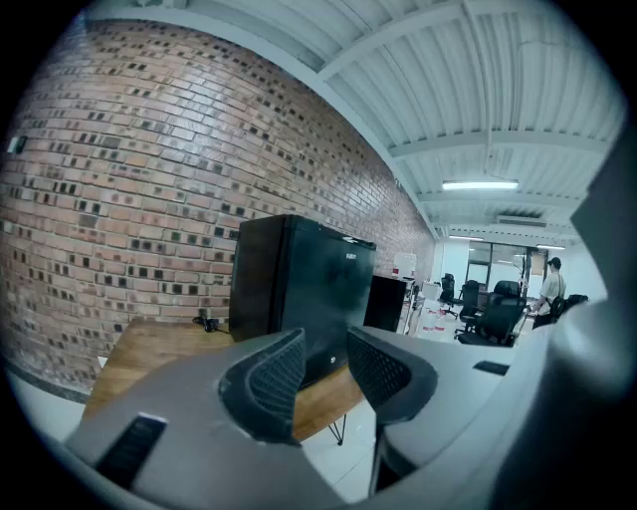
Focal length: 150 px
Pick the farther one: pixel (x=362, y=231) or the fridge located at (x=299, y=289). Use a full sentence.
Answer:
Checking pixel (x=362, y=231) against the fridge located at (x=299, y=289), the farther from the camera turns out to be pixel (x=362, y=231).
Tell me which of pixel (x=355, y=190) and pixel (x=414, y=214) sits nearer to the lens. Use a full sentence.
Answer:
Comparing pixel (x=355, y=190) with pixel (x=414, y=214), the nearer to the camera is pixel (x=355, y=190).
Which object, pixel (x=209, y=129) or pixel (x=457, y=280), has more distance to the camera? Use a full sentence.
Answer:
From the camera's viewpoint, the farther of pixel (x=209, y=129) and pixel (x=457, y=280) is pixel (x=457, y=280).
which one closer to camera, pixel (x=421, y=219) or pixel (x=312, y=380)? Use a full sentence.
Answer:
Depth-wise, of pixel (x=421, y=219) and pixel (x=312, y=380), the nearer is pixel (x=312, y=380).
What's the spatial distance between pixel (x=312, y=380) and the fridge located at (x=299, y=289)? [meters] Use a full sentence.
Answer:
The Euclidean distance from pixel (x=312, y=380) to the fridge located at (x=299, y=289) measures 0.31 m.
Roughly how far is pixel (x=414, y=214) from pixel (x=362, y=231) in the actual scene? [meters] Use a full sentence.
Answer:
As the crow flies, pixel (x=414, y=214) to pixel (x=362, y=231) is 2.09 m.
